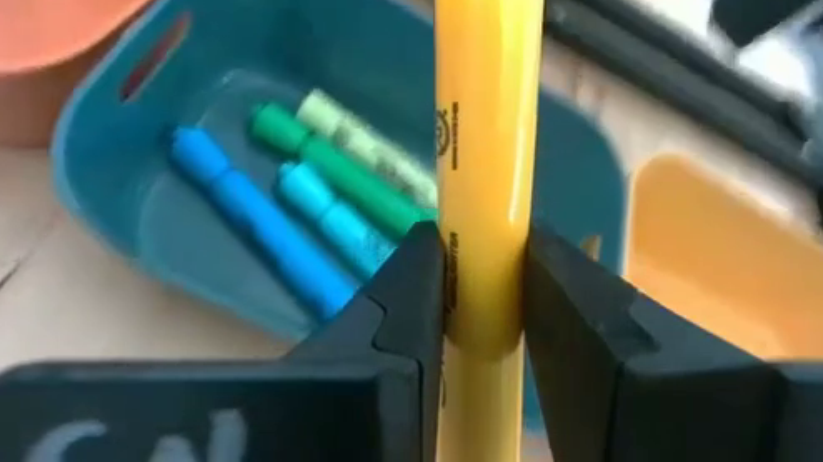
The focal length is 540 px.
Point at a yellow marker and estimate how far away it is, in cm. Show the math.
Pixel: (488, 10)
Edges: (438, 220), (528, 220)
Span in the image = 528 − 438 = 90 px
Actual span ≈ 1.5 cm
Distance from the camera = focal length × actual span / span in the image = 540 × 1.5 / 90 = 9.0 cm
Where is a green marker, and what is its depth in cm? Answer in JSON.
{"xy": [277, 129], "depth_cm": 26.0}
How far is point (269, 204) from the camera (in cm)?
24.1
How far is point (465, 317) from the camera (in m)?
0.093
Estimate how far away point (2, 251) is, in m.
0.218
